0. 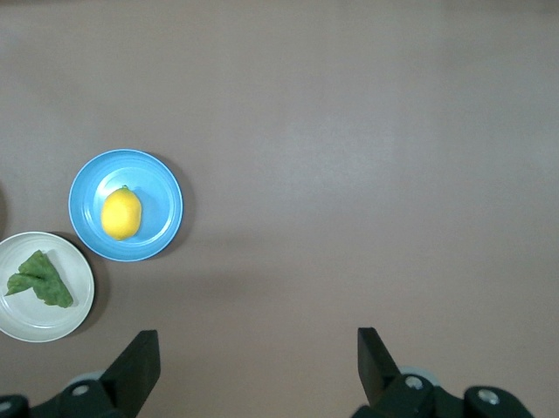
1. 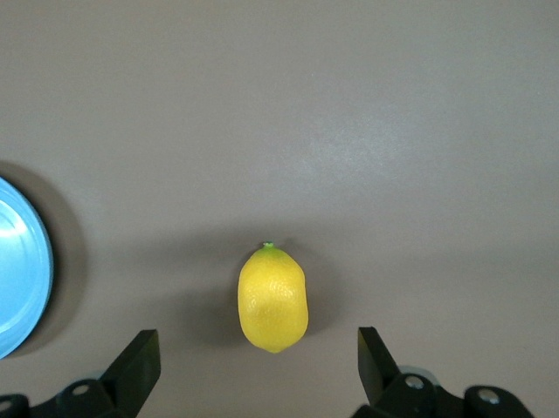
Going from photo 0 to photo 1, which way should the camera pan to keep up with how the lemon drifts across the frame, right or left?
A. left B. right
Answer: B
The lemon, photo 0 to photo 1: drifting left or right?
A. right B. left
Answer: A
